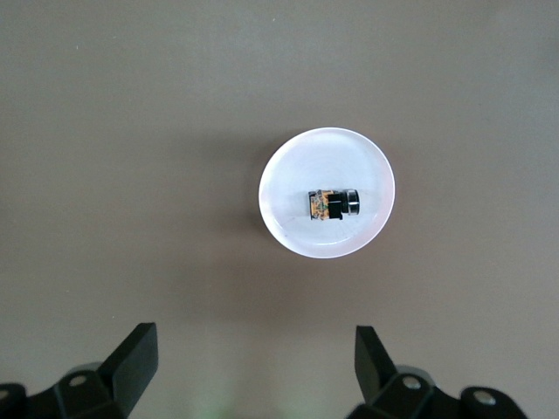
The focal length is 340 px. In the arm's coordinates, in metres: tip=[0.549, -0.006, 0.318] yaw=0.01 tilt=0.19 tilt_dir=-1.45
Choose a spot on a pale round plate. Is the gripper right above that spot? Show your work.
Pale round plate: at (336, 159)
Spot straight below the gripper: (266, 186)
Error right in the image ~ 0.096 m
Error up in the image ~ 0.035 m
Image right, in the arm's axes = (cos(yaw), sin(yaw)) = (cos(0.01), sin(0.01)) = (1.000, 0.010)
Image up, in the arm's axes = (-sin(yaw), cos(yaw)) = (-0.010, 1.000)
Move = error right * image right + error up * image up = 0.096 * (1.000, 0.010) + 0.035 * (-0.010, 1.000) = (0.096, 0.036) m
Target = tip + move = (0.549, -0.006) + (0.096, 0.036) = (0.645, 0.030) m
Distance to move = sqrt(0.096**2 + 0.036**2) = 0.103 m
Lined up (within 0.02 m)? 0.103 >= 0.02, so no
